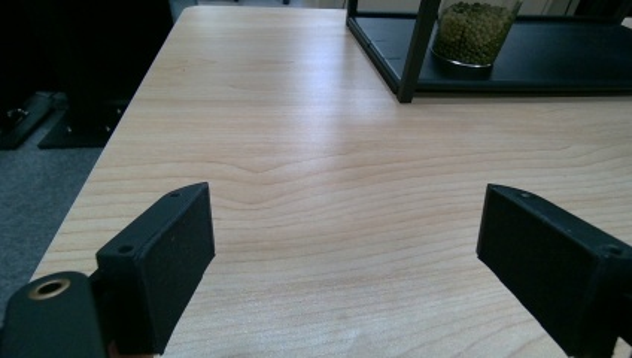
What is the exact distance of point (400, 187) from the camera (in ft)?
0.610

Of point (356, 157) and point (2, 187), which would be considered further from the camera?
point (2, 187)

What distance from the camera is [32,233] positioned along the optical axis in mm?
886

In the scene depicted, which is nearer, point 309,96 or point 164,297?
point 164,297

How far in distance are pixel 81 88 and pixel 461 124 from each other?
1318 millimetres

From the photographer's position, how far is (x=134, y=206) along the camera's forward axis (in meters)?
0.162

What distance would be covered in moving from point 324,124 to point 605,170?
0.188 meters

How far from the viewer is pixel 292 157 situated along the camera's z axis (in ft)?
0.656

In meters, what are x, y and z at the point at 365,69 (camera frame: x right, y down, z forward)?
(0.047, -0.104, 0.307)

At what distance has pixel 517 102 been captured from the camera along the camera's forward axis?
0.904ft

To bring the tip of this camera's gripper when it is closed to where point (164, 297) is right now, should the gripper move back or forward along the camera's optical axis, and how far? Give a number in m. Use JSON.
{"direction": "back", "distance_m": 0.044}

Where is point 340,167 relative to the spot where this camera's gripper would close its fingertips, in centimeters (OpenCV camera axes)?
(0.5, -1.4, 8.2)

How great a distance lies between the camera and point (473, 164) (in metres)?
0.205

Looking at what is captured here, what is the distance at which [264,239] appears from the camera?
0.153 metres

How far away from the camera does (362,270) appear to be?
14.3cm

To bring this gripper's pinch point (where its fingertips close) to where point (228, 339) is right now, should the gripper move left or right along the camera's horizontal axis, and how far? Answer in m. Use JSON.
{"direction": "left", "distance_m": 0.042}

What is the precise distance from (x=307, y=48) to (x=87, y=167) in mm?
1084

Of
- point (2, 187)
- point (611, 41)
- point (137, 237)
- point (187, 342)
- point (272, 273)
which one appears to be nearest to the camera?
point (137, 237)

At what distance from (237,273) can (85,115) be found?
1.378 m

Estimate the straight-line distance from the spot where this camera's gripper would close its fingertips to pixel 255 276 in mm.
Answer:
55

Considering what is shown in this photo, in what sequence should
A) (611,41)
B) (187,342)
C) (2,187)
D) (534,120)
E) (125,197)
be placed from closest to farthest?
(187,342), (125,197), (534,120), (611,41), (2,187)

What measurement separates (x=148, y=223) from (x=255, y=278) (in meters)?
0.072

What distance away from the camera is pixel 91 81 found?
1142mm

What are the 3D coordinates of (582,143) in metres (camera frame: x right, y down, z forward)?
(0.193, -0.026, 0.232)

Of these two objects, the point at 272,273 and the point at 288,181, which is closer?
the point at 272,273

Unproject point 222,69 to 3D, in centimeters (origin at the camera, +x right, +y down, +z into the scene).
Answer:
(-8.3, -9.8, 28.7)

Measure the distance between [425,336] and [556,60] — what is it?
34.6cm
